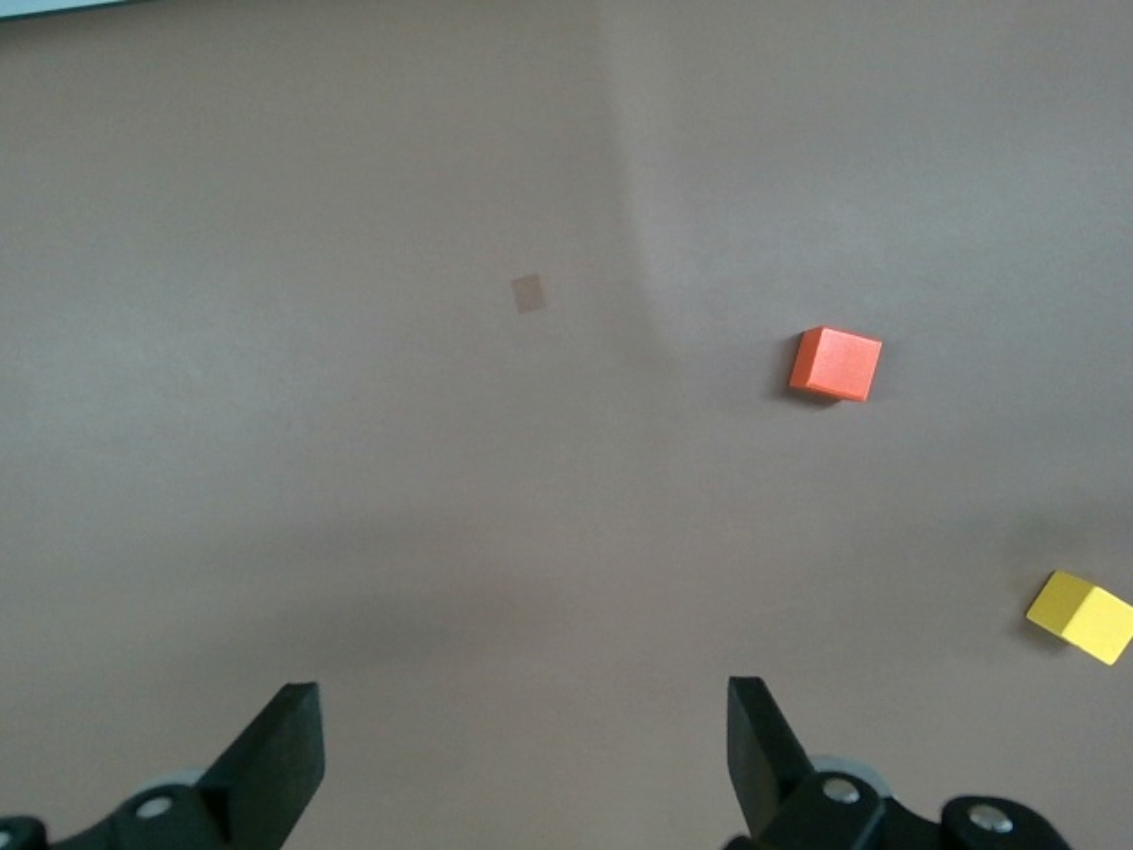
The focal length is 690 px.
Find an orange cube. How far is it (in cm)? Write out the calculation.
Location: (836, 362)
Opposite edges: (799, 354), (873, 373)
Size in the image = sqrt((873 - 799)^2 + (373 - 354)^2) = 76 px
Physical size: about 5.8 cm
Depth = focal length * physical size / size in the image = 690 * 5.8 / 76 = 52.7 cm
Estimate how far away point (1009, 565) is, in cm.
59.4
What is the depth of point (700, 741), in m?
0.61
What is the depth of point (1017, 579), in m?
0.59
